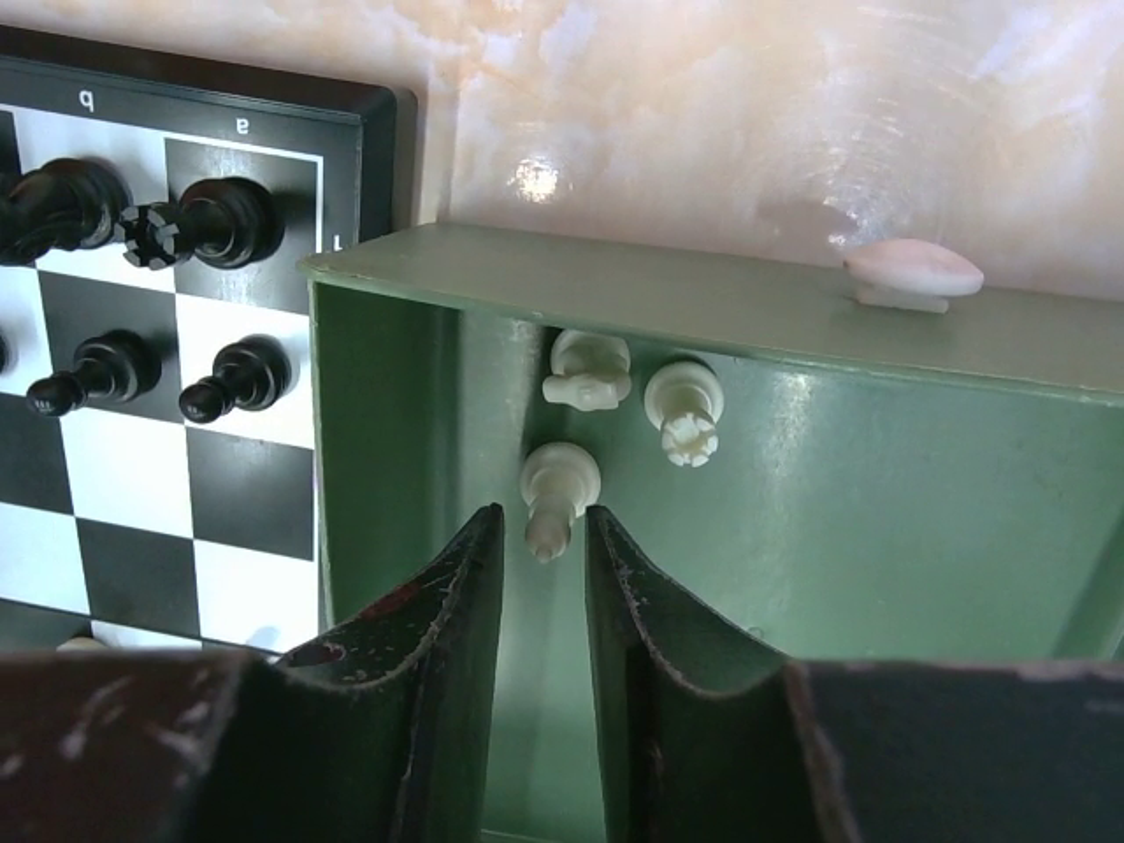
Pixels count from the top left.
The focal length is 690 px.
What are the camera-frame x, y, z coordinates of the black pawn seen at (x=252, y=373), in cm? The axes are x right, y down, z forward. [-6.6, -1.1, 14.5]
